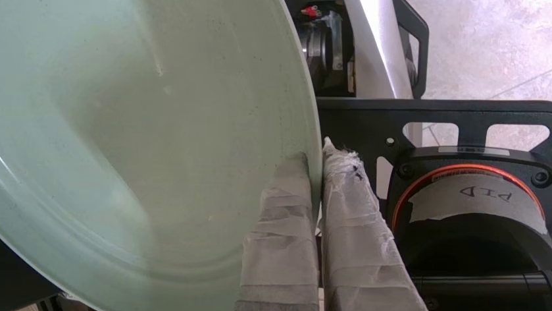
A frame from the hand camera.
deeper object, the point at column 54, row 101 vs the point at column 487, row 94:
The point at column 487, row 94.
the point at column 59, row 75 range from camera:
201 mm.
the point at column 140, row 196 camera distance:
216 mm.
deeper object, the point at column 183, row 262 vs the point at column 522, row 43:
The point at column 522, row 43.
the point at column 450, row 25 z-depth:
984 mm.
